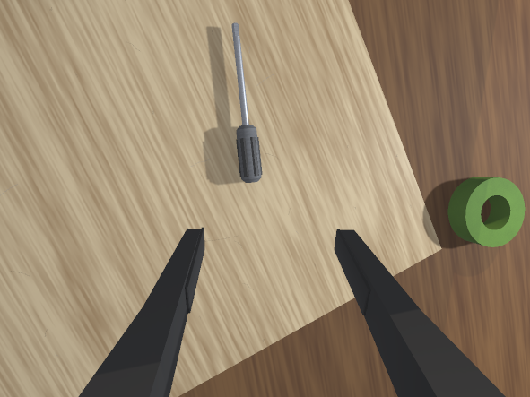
- gripper has to go left to reach the spot at (388,266)? Format: JSON
- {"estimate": false}
- does the gripper's pointing line pass within 1 centimeter of the screwdriver
Format: JSON
- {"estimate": false}
- hmm, the roll of tape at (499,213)... left of my hand or right? Format: JSON
- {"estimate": "right"}
- How far up or down in the gripper frame must the TCP shift to be aligned with the spot at (19,293) (cm)? Format: JSON Count up as positive.
- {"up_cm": -9.0}
- Where is the spot at (19,293) left-right relative to the gripper fingers, and how far (cm)? Format: JSON Use signs: + is right.
- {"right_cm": -18.2}
- How much does the wrist need to advance for the fingertips to be even with the roll of tape (cm)? Format: JSON
- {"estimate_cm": 14.2}
- Is the gripper going to be short of the screwdriver even after moving 20 centimeters in the direction it points? Format: JSON
- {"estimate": false}
